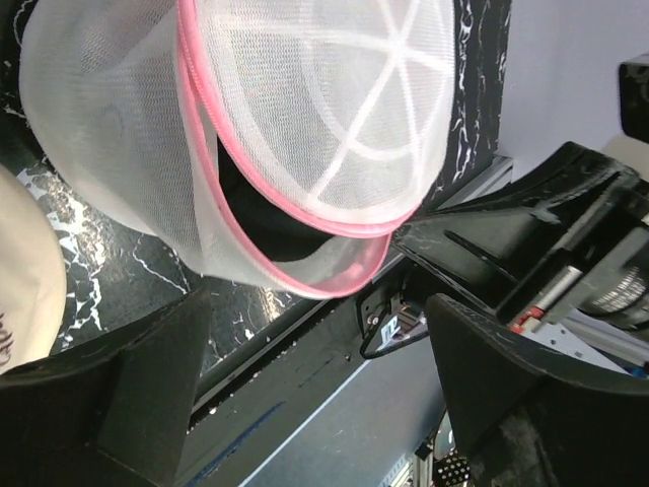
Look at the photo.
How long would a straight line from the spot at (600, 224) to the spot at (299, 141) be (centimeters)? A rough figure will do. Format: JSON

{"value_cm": 16}

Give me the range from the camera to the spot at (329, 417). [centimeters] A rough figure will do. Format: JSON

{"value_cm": 50}

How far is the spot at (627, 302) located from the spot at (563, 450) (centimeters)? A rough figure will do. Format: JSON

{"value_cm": 20}

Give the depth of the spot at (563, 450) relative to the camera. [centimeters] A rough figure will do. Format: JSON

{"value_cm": 7}

